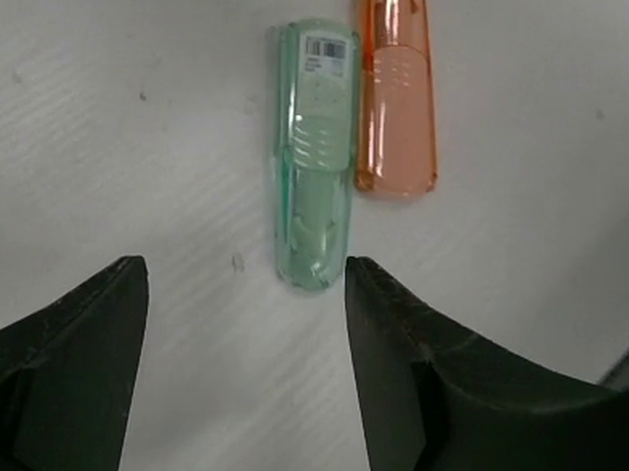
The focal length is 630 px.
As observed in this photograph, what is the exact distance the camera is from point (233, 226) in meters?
0.197

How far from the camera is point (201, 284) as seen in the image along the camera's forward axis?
0.193 meters

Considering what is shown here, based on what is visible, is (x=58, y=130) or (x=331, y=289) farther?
(x=331, y=289)

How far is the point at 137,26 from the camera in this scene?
0.625ft

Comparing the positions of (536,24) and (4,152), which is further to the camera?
(536,24)

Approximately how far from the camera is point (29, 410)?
0.256 ft

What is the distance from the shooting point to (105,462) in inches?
4.50

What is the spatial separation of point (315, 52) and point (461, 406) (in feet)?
0.494

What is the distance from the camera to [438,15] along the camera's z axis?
224 mm

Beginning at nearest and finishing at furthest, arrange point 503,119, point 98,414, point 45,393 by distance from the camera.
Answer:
point 45,393 < point 98,414 < point 503,119

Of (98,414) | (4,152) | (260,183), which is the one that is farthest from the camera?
(260,183)

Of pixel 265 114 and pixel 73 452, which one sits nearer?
pixel 73 452

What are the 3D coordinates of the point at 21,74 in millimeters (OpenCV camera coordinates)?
(-88, -48, 179)

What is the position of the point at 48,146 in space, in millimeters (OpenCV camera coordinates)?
(-80, -27, 181)

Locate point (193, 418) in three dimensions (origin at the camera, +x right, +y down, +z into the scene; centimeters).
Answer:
(-3.7, 5.5, 19.1)

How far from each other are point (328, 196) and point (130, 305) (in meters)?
0.081

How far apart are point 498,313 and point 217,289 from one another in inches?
3.89

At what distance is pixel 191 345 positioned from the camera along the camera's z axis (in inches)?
7.54

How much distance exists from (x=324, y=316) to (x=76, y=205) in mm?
85

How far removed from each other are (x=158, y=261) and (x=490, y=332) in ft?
0.380

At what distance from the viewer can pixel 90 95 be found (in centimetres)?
18.5

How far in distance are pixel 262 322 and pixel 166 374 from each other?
0.033 metres

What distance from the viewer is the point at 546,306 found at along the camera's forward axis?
231mm
